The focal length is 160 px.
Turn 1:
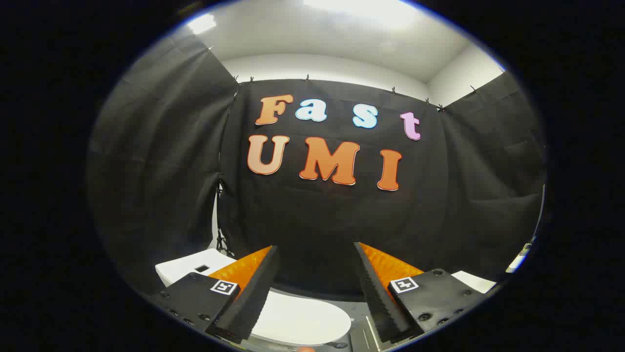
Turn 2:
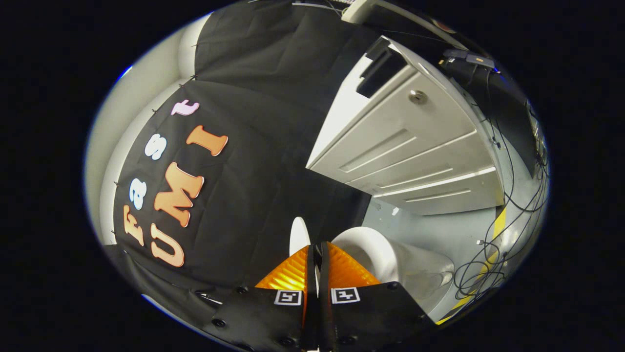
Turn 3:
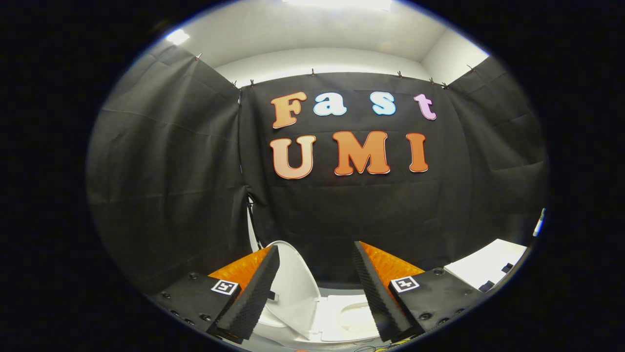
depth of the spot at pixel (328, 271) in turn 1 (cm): 103
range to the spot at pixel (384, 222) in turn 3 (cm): 101
